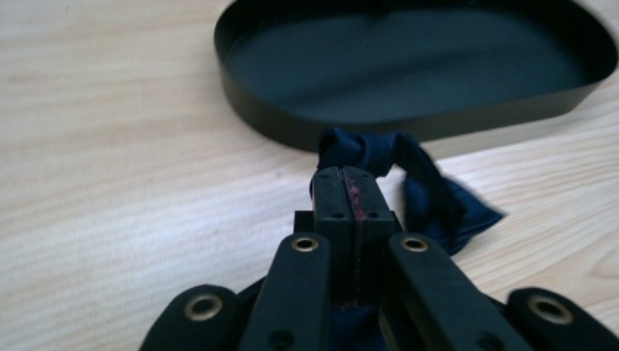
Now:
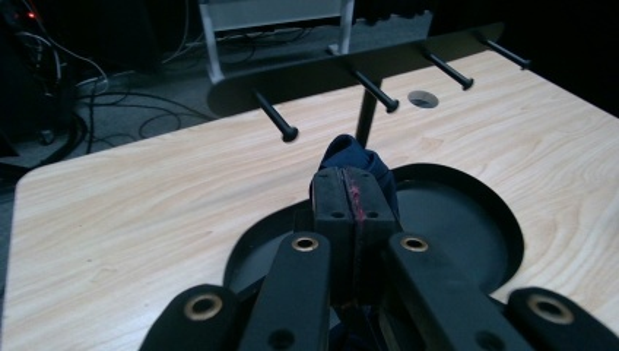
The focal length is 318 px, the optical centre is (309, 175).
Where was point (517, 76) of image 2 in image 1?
out of view
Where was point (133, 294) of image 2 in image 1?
[112, 44]
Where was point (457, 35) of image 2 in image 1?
out of view
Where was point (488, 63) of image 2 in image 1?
out of view
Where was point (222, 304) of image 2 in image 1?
on the gripper
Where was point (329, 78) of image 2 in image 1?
out of view
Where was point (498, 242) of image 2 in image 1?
[575, 71]
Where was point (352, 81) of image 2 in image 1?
out of view
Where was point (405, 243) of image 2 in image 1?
on the gripper
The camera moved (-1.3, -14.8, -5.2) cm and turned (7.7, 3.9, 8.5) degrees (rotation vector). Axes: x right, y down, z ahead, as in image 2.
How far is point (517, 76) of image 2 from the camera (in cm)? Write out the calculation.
Match in image 1: out of view, so can't triangulate
Depth by eye ≈ 56.4 cm
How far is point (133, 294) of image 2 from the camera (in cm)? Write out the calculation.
Match in image 1: (112, 44)
Lens distortion: small
Without the rotation = (112, 44) rotated by (-7.7, -3.9, -8.5) degrees = (75, 118)
Shift in y = 118 - 294 = -176 px
Pixels from centre = 118 - 175 = -57 px
Depth = (focal length × move down - pixels from centre × move ahead) / shift = (318 × (-14.8) - (-57) × (-5.2)) / (-176) = (-4706.4 - 296.4) / (-176) = -5002.8 / (-176) = 28.4 cm
